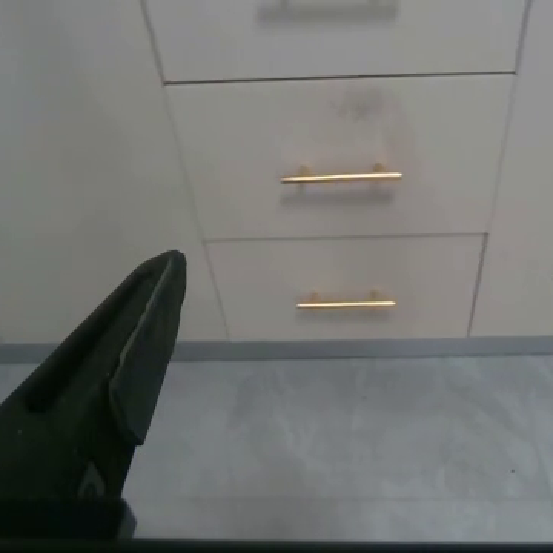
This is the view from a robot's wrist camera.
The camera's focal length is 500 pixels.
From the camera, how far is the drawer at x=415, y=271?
30.6 in
